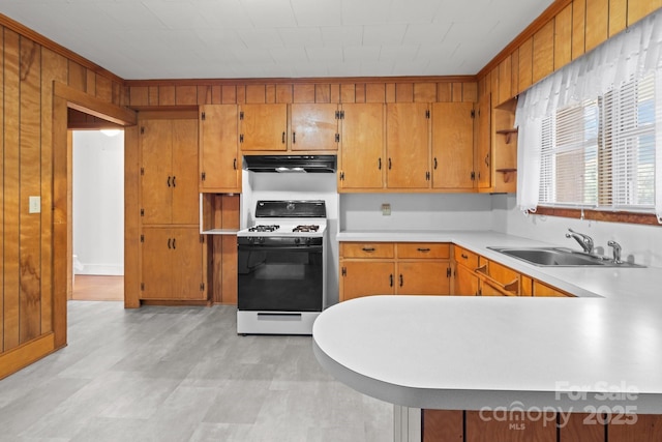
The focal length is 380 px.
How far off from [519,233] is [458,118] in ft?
4.11

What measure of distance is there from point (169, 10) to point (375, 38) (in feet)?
4.75

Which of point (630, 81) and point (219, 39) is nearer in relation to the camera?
point (630, 81)

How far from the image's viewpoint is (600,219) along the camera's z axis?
2.37m

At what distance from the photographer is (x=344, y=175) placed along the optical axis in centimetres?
384

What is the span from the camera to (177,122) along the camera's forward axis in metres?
4.21

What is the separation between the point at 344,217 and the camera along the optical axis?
4.19 metres

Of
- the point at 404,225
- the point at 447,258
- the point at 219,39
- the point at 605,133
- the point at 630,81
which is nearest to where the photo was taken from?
the point at 630,81

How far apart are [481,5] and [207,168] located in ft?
9.22

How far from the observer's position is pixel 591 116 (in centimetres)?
246

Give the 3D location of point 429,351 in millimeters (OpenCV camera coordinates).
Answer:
(201, 266, 775)

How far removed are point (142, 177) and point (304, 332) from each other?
2508mm

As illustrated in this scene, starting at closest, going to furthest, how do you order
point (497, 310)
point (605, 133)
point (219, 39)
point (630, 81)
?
point (497, 310) → point (630, 81) → point (605, 133) → point (219, 39)

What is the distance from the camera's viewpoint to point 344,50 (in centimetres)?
309

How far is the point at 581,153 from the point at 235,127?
301 cm

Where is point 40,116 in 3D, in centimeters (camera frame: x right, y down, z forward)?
(-220, -79, 288)

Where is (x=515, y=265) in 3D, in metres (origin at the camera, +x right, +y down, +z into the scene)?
(1.06, 0.26, 2.18)

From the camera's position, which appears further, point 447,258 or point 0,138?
point 447,258

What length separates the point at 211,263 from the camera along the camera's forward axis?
14.2ft

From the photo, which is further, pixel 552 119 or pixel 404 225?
pixel 404 225

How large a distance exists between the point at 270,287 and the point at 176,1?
2.28 meters

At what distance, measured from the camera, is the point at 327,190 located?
4125 mm

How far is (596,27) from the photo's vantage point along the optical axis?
2.00 meters
